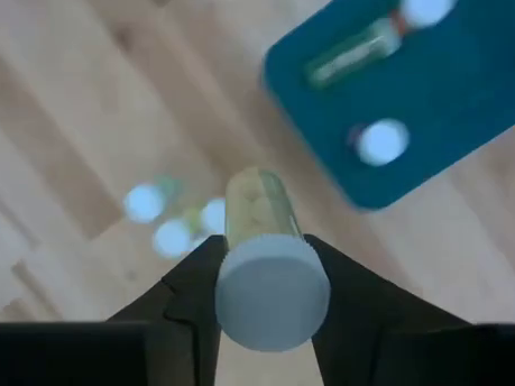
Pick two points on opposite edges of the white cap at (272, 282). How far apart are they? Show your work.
True size: about 2.6 cm
Opposite edges: (272, 235), (272, 350)
Size in the image = 350 - 235 = 115 px
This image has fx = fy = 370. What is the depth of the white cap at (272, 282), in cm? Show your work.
Depth = focal length * true size / size in the image = 370 * 2.6 / 115 = 8.4 cm
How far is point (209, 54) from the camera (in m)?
0.29
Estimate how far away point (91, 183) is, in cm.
32.9
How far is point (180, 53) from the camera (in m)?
0.30
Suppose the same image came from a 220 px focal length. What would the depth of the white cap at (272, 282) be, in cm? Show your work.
Depth = focal length * true size / size in the image = 220 * 2.6 / 115 = 5.0 cm
